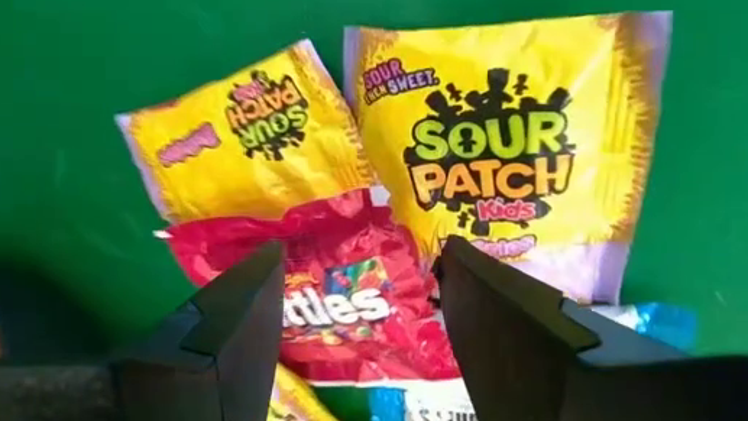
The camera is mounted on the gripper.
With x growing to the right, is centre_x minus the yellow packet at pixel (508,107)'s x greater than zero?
no
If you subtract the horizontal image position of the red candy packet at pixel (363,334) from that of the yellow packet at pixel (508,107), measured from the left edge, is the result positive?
yes
